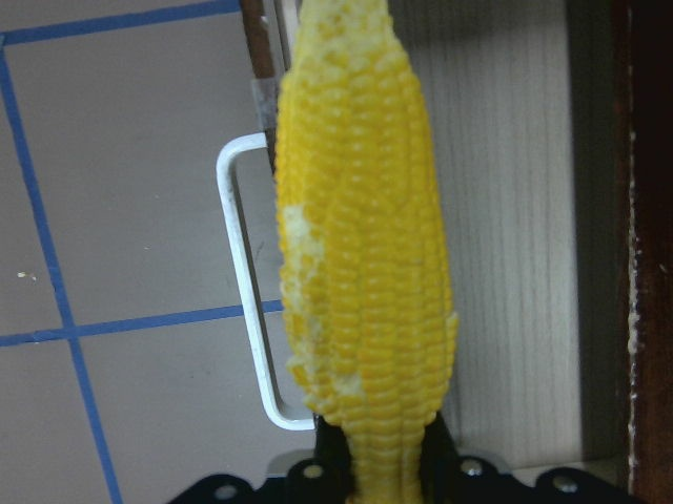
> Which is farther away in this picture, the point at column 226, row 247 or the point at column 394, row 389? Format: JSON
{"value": "point at column 226, row 247"}
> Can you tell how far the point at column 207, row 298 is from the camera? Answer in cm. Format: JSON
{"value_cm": 39.2}
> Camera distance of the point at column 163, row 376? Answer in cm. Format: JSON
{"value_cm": 40.6}
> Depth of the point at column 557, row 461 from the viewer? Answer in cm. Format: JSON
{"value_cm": 24.3}
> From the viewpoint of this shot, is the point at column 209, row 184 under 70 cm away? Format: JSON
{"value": true}
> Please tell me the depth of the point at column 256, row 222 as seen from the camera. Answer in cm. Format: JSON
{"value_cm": 37.9}
